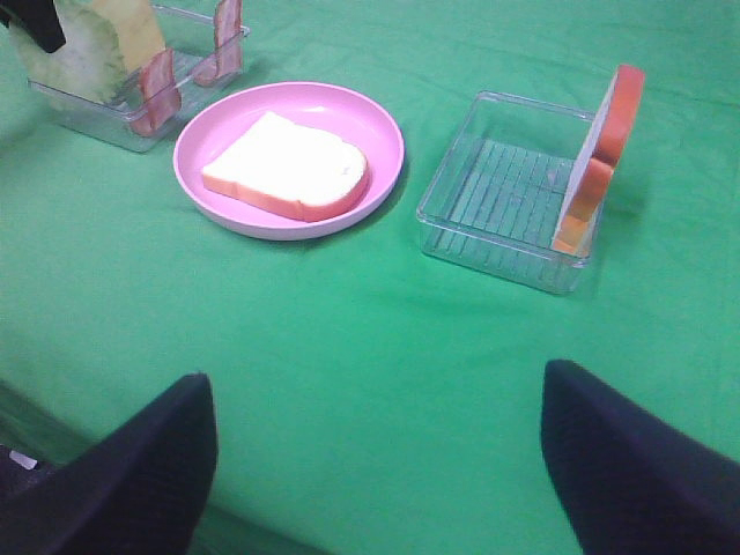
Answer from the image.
| the spot at pixel (115, 157) depth estimate (centimeters) | 55.5 |
| point-to-point distance the spot at pixel (561, 311)–the spot at pixel (347, 102) (centimeters) | 29.7 |
| the spot at pixel (353, 312) or the spot at pixel (535, 488) farther away | spot at pixel (353, 312) |
| the spot at pixel (561, 311) z distance from camera (centimeters) | 43.9 |
| range the spot at pixel (406, 172) to the spot at pixel (535, 488) (centimeters) | 29.8 |
| depth separation the spot at pixel (169, 335) to the spot at pixel (347, 102) (centimeters) | 16.1 |
